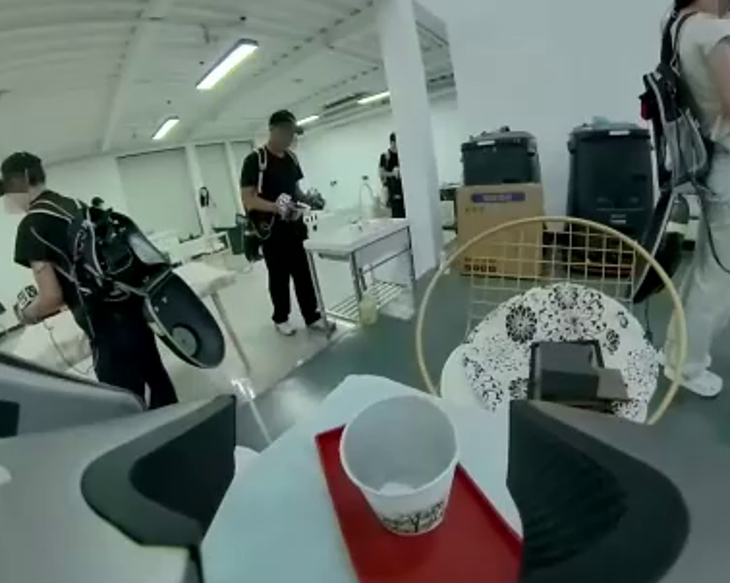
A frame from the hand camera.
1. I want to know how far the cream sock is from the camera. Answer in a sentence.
This image doesn't seem to have a cream sock in it.
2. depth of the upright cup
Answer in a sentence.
It's 0.21 meters away.
